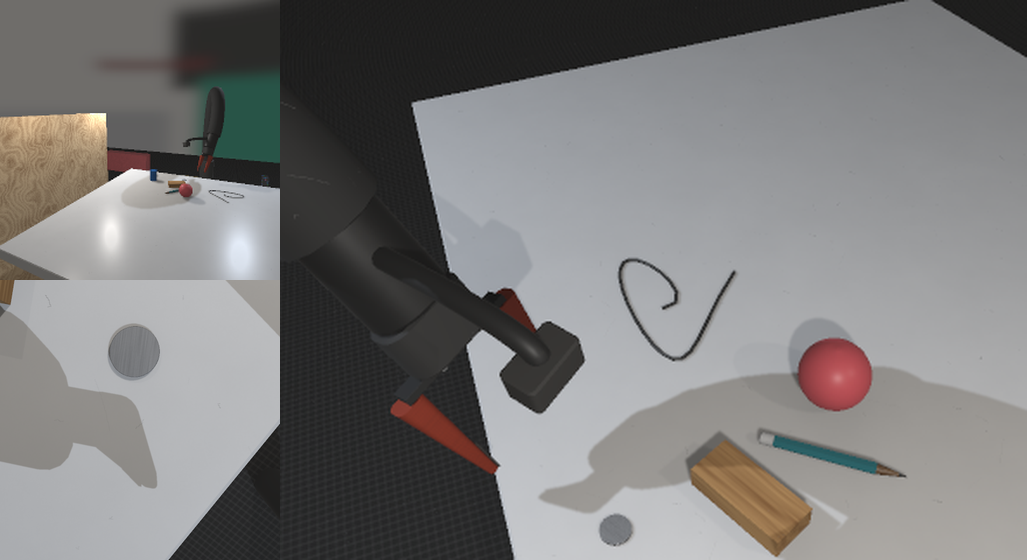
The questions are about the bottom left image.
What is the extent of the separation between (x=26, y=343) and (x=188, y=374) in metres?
0.079

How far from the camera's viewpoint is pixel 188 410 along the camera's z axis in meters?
0.169

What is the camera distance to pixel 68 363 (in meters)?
0.172

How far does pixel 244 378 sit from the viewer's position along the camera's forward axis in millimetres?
166

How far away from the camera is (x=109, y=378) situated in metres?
0.171

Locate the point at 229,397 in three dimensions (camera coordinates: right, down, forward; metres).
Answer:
(0.040, -0.010, 0.167)

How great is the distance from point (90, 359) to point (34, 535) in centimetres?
9.3

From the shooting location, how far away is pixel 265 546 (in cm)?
105.8

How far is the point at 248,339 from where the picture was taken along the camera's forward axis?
0.164 meters

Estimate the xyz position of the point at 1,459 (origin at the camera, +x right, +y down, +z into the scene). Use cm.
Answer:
(-7.0, 2.0, 17.9)

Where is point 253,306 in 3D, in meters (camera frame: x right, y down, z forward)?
(0.049, -0.049, 0.163)

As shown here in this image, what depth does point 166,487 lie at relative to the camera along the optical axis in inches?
6.83

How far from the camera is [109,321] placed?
0.552ft

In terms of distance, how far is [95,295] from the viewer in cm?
16.8

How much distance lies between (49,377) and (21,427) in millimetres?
29
